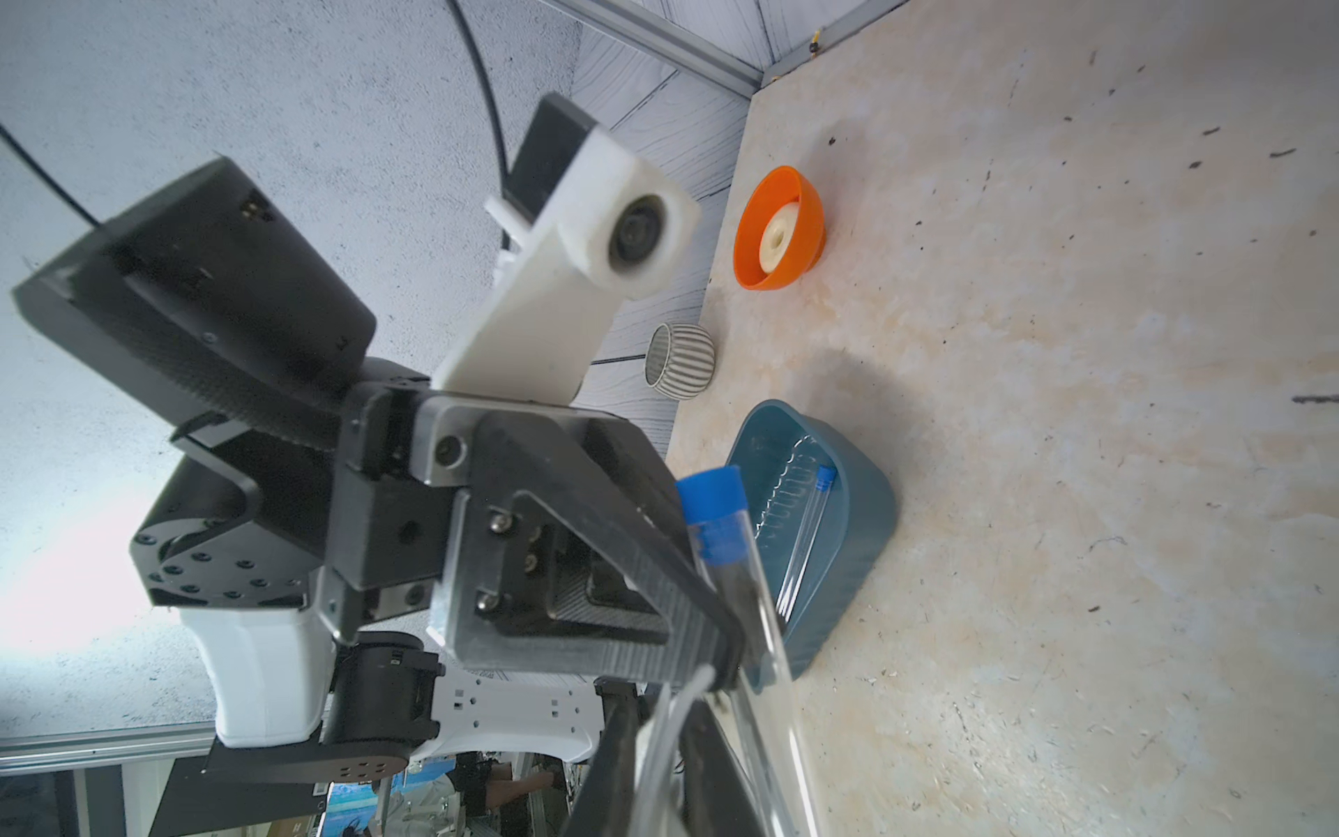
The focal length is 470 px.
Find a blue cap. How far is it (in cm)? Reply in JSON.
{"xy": [713, 498], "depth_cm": 10.8}
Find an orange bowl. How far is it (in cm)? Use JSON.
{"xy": [783, 187], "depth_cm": 45.4}
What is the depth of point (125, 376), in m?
0.13
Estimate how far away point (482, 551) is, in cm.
11.6
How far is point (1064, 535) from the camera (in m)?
0.26
